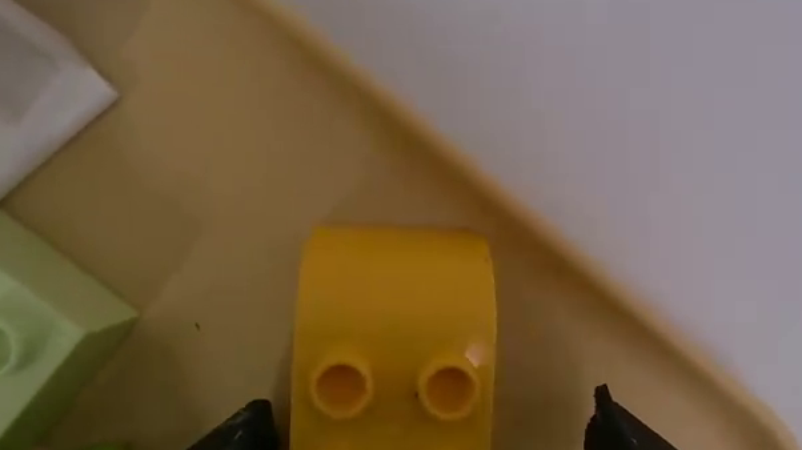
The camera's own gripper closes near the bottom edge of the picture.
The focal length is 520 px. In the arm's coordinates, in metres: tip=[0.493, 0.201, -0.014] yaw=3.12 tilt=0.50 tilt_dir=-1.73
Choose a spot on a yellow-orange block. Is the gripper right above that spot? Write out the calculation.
Yellow-orange block: pixel (392, 318)
Where the gripper would land: (429, 430)
Offset right in the picture ≈ -0.007 m
Offset up in the picture ≈ 0.023 m
Picture right, in the arm's axes = (cos(yaw), sin(yaw)) = (cos(3.12), sin(3.12)) = (-1.000, 0.022)
Picture up, in the arm's axes = (-sin(yaw), cos(yaw)) = (-0.022, -1.000)
Move = offset right × picture right + offset up × picture up = -0.007 × (-1.000, 0.022) + 0.023 × (-0.022, -1.000) = (0.006, -0.023) m
New position = tip + move = (0.493, 0.201) + (0.006, -0.023) = (0.499, 0.178) m
Distance to move = √(0.006² + (-0.023)²) = 0.024 m
Lined up (within 0.02 m)? 0.024 ≥ 0.02, so no
